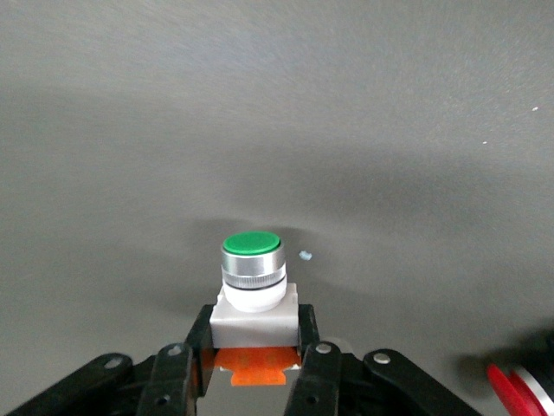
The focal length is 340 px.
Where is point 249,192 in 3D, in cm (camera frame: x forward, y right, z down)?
(17.1, -1.5, -1.0)

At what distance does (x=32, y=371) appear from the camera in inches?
8.52

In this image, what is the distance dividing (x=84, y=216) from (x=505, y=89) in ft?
0.714

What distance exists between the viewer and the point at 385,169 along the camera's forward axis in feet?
0.537

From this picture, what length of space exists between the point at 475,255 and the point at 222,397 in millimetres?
174

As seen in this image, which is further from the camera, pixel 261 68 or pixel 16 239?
pixel 16 239

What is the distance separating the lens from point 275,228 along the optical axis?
0.176m

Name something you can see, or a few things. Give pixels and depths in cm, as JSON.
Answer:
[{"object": "green-capped white button", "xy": [252, 276], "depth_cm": 13.2}]

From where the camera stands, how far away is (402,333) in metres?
0.192

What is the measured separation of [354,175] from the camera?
0.543ft

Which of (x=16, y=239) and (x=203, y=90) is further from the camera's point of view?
(x=16, y=239)

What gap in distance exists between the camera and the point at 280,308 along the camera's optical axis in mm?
141

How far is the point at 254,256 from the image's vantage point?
0.431 ft

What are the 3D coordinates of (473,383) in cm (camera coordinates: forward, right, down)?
(19.9, 11.6, 10.3)

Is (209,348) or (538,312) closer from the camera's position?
(209,348)

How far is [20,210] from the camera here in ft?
0.595

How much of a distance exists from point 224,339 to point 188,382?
0.042 meters

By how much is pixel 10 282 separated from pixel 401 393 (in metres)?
0.219
